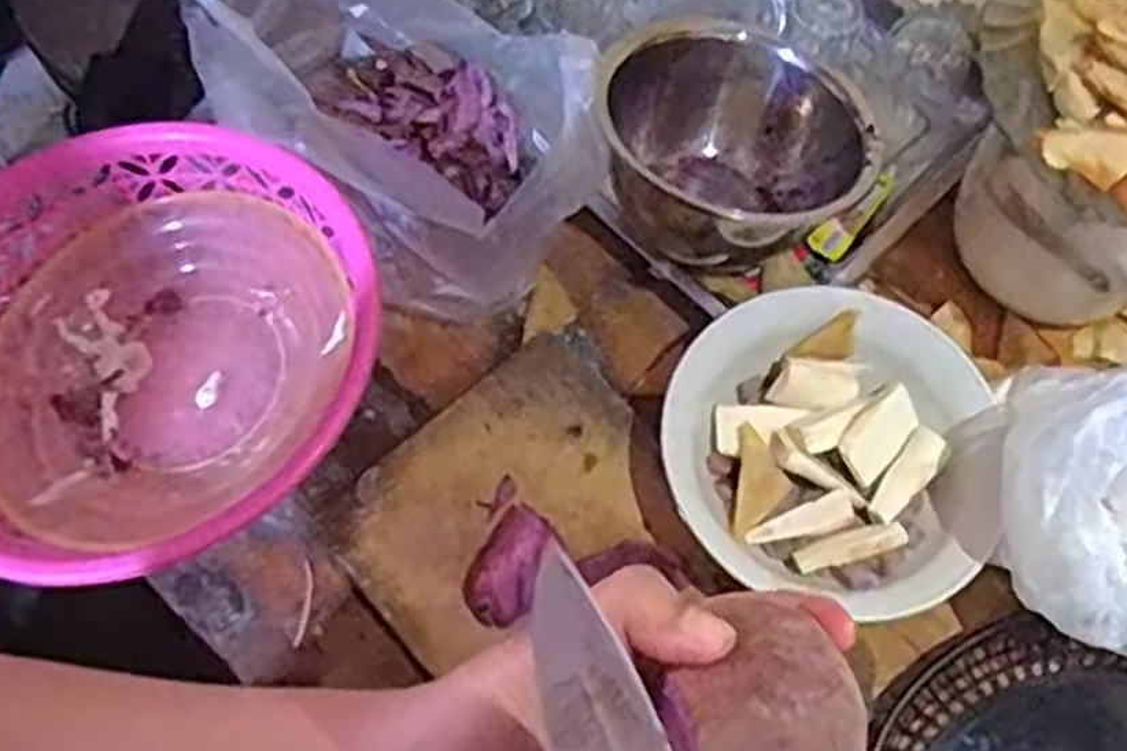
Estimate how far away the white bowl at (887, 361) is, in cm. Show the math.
Edges: (859, 290), (859, 623)
True span ≈ 18.9 cm
Span in pixels = 623 - 290 = 333 px
Focal length ≈ 1070 px
Depth = focal length · true span / span in pixels = 1070 · 18.9 / 333 = 60.7 cm
